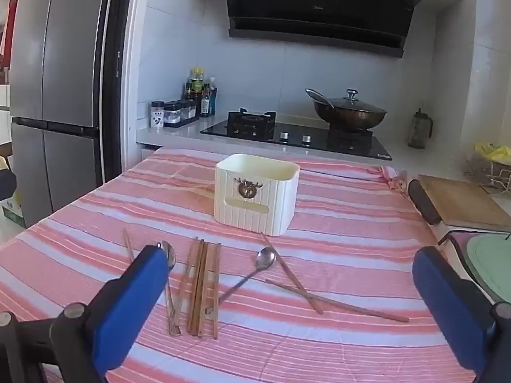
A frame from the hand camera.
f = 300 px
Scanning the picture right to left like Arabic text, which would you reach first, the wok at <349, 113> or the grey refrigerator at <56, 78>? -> the wok
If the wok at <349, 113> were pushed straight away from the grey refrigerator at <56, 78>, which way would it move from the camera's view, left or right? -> right
